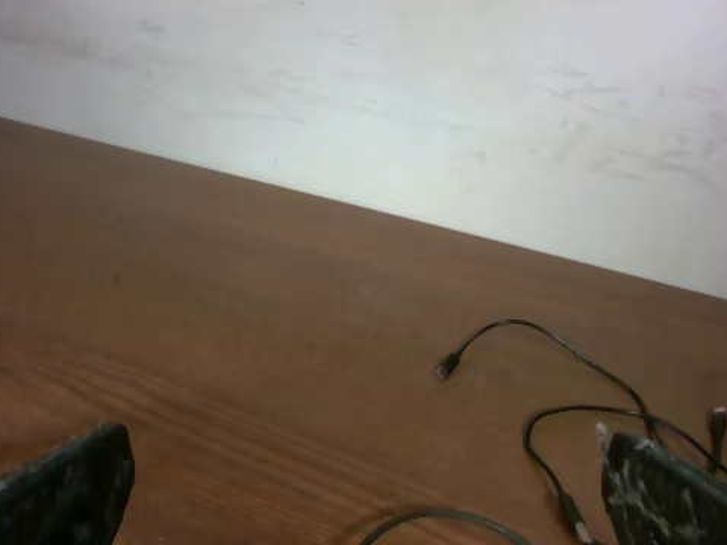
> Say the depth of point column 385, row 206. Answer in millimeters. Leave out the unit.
650
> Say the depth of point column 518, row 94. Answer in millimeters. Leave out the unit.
540
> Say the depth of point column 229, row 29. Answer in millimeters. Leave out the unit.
614
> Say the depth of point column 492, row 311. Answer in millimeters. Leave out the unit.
471
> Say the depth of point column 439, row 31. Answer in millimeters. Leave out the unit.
538
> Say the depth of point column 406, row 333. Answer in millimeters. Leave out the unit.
421
